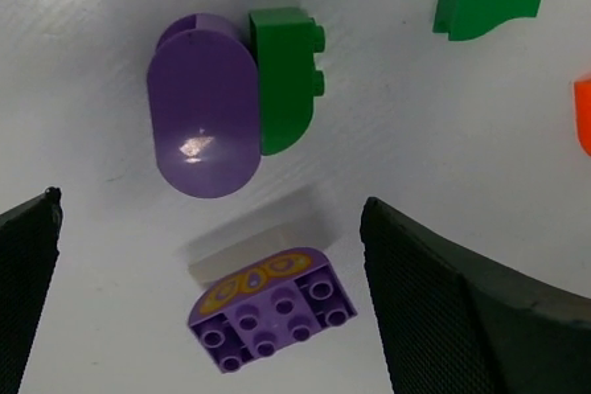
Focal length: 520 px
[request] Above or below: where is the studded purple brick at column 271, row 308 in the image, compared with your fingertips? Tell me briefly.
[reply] In the image, the studded purple brick at column 271, row 308 is below the fingertips.
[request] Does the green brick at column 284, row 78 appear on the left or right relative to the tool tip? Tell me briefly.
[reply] Right, no doubt.
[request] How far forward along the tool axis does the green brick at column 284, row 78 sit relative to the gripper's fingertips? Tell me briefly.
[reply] 5 cm from the fingertips.
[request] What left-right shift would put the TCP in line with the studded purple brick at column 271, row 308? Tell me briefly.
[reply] Looks like 2 cm to the right.
